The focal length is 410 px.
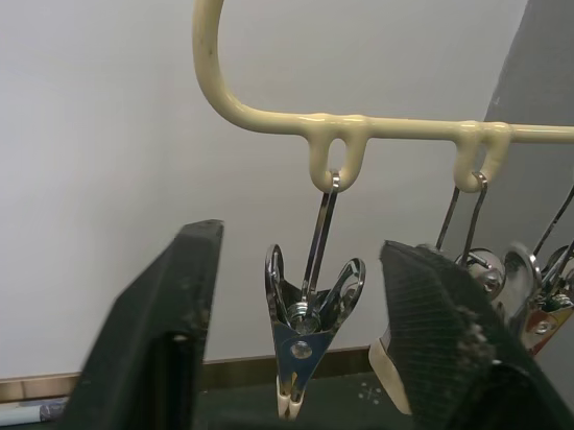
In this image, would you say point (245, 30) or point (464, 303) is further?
point (245, 30)

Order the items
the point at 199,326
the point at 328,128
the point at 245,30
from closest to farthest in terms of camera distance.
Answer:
1. the point at 199,326
2. the point at 328,128
3. the point at 245,30

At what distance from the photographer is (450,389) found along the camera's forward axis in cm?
6.9

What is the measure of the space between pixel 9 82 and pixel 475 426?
2.046ft

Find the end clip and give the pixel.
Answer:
(306, 320)

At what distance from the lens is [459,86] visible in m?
0.666

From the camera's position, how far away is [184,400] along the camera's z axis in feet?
0.218

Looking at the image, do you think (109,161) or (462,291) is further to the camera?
(109,161)

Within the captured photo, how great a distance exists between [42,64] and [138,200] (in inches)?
8.74

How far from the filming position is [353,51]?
587mm

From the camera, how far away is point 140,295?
0.069 meters

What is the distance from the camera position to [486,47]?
64.4 cm

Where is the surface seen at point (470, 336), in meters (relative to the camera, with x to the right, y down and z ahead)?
(0.030, 0.020, 0.067)

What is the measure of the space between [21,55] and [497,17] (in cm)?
66.8

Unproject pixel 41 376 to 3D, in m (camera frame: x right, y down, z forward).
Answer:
(-0.479, 0.314, 0.771)

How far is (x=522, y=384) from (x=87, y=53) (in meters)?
0.581

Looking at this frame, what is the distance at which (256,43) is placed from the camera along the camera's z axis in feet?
1.805

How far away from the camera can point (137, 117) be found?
0.562 m
